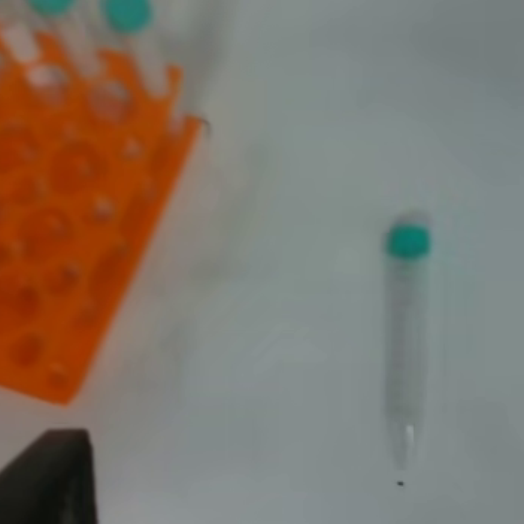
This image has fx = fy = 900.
Determine the physical width of the test tube near [406, 332]. (Unit: millimetres) Reply in plain English.
Best guess: 19 mm.
Looking at this photo, what's the depth of the test tube near [406, 332] in millimetres? Reply in plain English.
Estimated at 436 mm.
From the image, estimate how long the test tube near [406, 332] really is. (Unit: millimetres) Reply in plain English.
About 127 mm.
